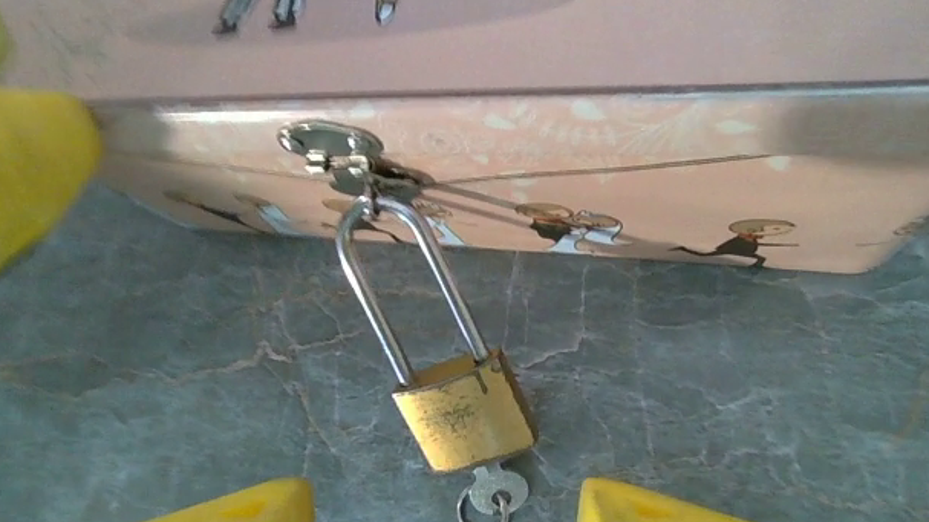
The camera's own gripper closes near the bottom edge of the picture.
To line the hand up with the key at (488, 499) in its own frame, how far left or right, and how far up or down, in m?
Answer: right by 0.012 m / down by 0.054 m
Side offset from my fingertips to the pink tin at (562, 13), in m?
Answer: right by 0.019 m
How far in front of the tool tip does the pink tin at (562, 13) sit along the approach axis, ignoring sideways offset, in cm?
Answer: 4.2 cm
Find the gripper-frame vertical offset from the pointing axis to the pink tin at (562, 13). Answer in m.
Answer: up by 0.069 m
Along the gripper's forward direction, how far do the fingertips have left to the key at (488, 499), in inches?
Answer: 2.1 in
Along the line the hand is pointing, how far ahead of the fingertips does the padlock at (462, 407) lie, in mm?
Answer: 50 mm
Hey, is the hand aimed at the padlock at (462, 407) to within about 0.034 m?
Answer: yes
